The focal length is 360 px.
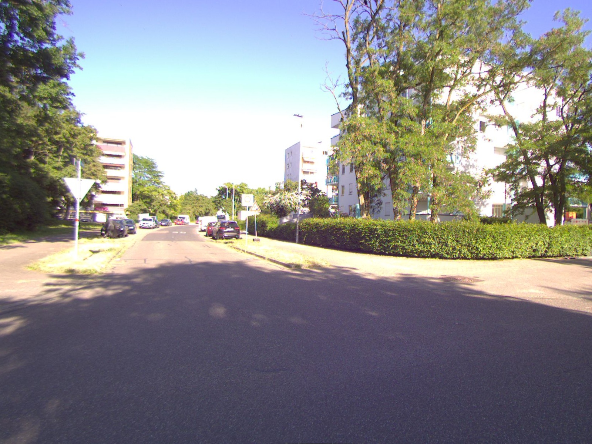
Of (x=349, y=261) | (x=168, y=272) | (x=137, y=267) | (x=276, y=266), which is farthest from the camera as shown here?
(x=349, y=261)

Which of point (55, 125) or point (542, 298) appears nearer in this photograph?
point (542, 298)

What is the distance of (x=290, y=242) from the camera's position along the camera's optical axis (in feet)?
75.6

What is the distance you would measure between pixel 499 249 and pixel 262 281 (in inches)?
437

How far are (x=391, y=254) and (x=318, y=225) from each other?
7047mm

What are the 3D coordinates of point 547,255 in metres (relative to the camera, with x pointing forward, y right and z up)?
(16.13, 11.61, -1.51)

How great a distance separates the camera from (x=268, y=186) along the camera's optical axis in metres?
65.1

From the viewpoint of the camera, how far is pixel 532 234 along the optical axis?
621 inches

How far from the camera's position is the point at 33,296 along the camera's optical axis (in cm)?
773

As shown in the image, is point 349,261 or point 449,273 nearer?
point 449,273

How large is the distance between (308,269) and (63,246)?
1115cm

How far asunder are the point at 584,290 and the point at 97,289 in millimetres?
11820

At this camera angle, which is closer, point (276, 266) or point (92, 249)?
point (276, 266)

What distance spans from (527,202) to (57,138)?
43.9 m

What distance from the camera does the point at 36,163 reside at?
36.4 metres

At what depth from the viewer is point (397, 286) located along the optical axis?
29.8 feet

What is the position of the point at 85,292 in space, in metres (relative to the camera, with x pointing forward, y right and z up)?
(7.90, -4.37, -1.41)

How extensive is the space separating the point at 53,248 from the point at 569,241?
77.4 ft

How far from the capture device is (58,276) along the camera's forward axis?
32.2ft

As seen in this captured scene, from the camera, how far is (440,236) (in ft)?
49.5

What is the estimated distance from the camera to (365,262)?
1364 centimetres

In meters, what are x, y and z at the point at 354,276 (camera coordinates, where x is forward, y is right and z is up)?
(10.93, 1.79, -1.59)

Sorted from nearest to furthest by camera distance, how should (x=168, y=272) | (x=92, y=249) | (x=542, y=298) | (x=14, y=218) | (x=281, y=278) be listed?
(x=542, y=298) < (x=281, y=278) < (x=168, y=272) < (x=92, y=249) < (x=14, y=218)
